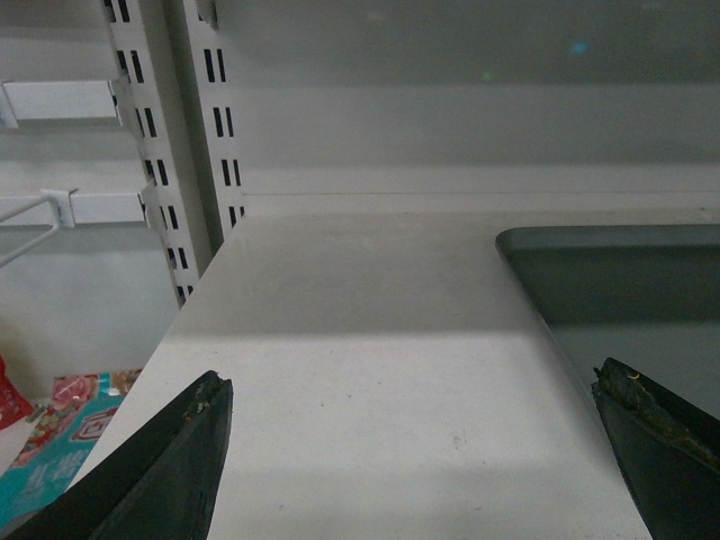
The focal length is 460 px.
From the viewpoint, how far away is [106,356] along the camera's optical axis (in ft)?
1.78

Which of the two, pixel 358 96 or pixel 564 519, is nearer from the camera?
pixel 564 519

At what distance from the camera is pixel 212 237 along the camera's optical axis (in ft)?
1.67

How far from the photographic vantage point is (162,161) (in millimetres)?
452

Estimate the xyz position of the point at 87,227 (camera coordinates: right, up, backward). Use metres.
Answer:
(-0.292, 0.054, -0.466)

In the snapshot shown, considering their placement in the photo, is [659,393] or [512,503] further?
[512,503]

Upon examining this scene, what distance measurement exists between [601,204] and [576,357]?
276mm

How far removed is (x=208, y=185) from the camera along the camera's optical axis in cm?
47.7

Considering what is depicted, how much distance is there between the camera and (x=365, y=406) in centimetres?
24.4

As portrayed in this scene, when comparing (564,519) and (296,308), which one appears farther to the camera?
(296,308)

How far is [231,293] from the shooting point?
0.35 metres

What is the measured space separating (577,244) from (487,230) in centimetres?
8.2

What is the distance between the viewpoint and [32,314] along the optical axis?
0.51m

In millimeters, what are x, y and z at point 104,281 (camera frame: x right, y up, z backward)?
(-294, -2, -499)

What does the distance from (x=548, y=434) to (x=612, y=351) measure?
84 mm

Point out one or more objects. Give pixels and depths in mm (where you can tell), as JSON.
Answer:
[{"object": "shelf", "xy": [371, 339], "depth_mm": 297}, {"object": "wire display hook", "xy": [62, 209]}]

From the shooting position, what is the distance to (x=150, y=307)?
520mm

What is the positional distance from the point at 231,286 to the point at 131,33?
0.24 meters
